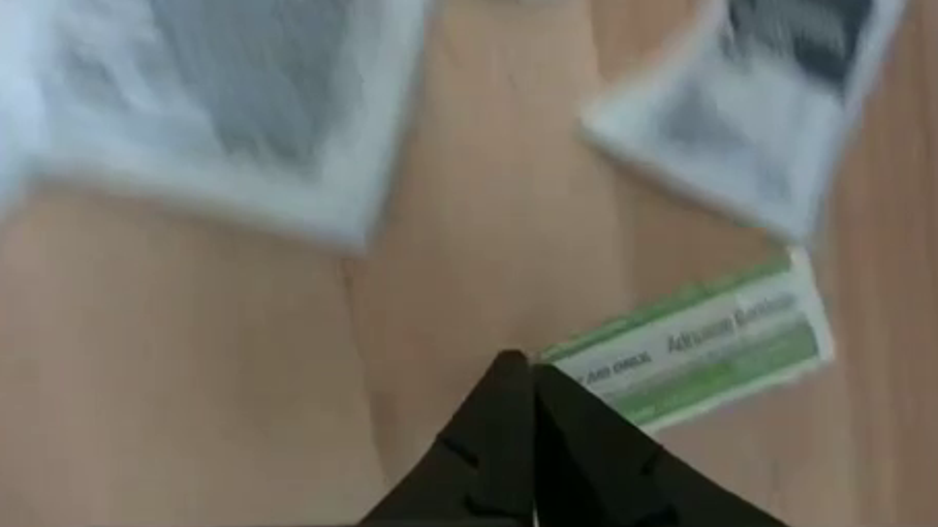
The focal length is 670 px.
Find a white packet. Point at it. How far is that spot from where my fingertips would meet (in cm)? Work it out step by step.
Where the fingertips would meet: at (536, 391), depth: about 11.0 cm
White packet: at (228, 73), depth: about 8.8 cm
Forward = object depth - fingertip depth = 8.8 - 11.0 = -2.2 cm
Right of the fingertips: about -4.3 cm
Down from the fingertips: about -4.6 cm
Distance = sqrt(forward^2 + right^2 + down^2) = sqrt((-2.2)^2 + (-4.3)^2 + (-4.6)^2) = 6.7 cm
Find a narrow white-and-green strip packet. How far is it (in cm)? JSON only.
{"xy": [732, 337], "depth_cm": 11.7}
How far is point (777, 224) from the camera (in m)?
0.116
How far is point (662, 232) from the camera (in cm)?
11.0
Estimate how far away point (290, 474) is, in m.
0.099
